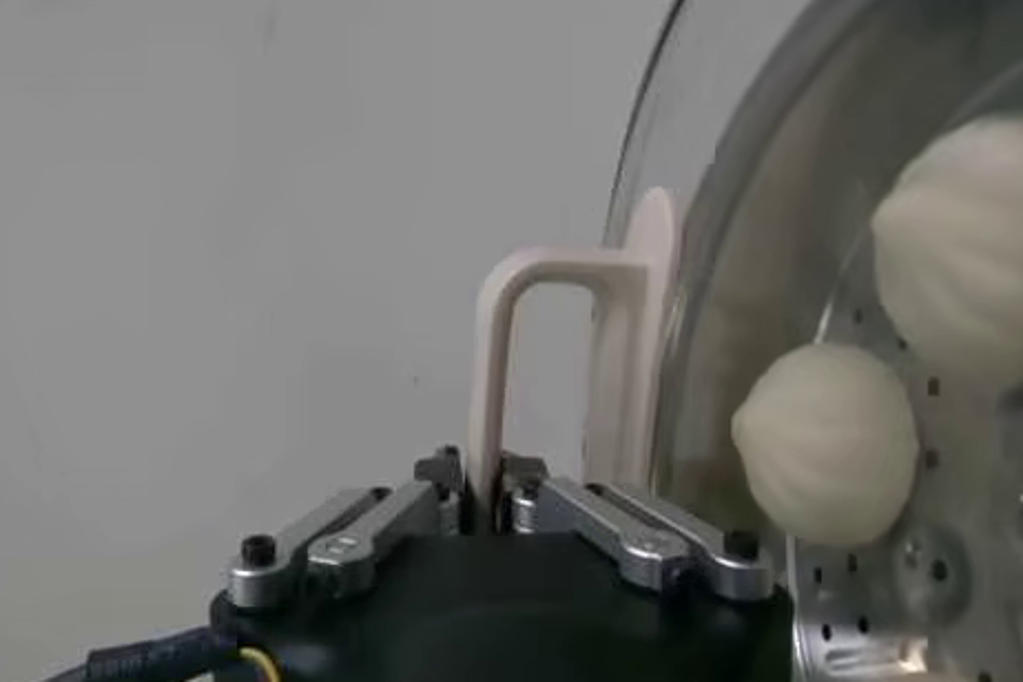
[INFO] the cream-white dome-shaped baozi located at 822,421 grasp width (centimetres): 6.0
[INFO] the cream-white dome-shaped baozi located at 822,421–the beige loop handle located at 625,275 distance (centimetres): 10.8
